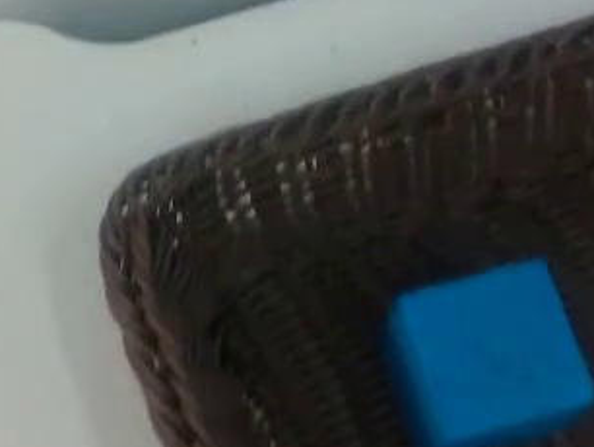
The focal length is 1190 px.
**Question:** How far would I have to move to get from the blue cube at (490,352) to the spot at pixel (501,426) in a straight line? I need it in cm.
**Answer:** Best guess: 2.3 centimeters.

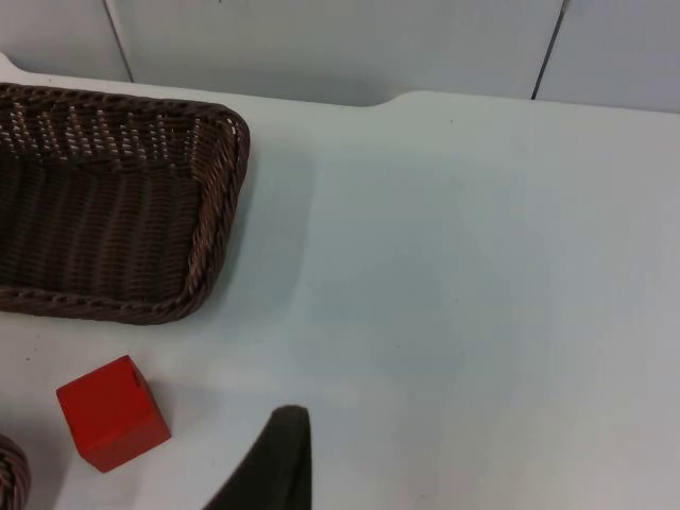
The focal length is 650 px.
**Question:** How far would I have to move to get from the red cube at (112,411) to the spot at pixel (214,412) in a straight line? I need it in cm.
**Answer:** Best guess: 7.4 centimeters.

